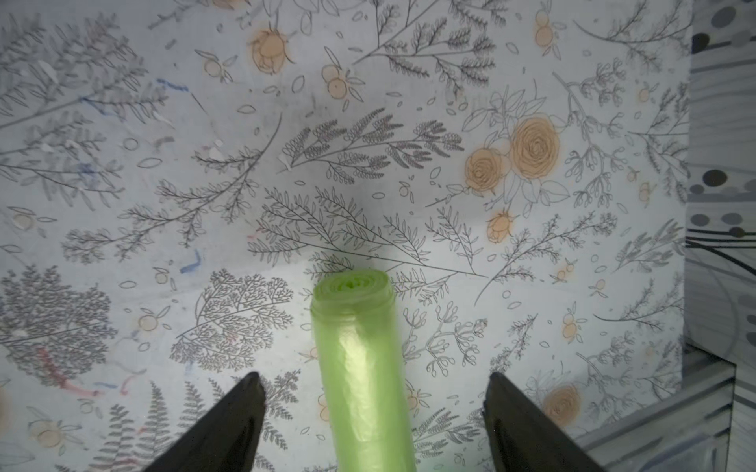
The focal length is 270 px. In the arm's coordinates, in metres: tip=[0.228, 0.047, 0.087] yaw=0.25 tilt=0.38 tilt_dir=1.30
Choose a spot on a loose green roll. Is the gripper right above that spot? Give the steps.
Loose green roll: pixel (360, 368)
Spot straight below the gripper: (363, 341)
Gap right in the picture: about -0.002 m
Gap up in the picture: about -0.014 m
Picture right, in the arm's axes = (cos(yaw), sin(yaw)) = (cos(0.25), sin(0.25)) = (0.969, 0.247)
Picture up, in the arm's axes = (-sin(yaw), cos(yaw)) = (-0.247, 0.969)
Move = gap right * picture right + gap up * picture up = -0.002 * (0.969, 0.247) + (-0.014) * (-0.247, 0.969) = (0.002, -0.014) m
Target = tip + move = (0.228, 0.047) + (0.002, -0.014) = (0.230, 0.033) m
Distance to move = sqrt(0.002^2 + (-0.014)^2) = 0.014 m
Lined up (within 0.02 m)? 0.014 < 0.02, so yes
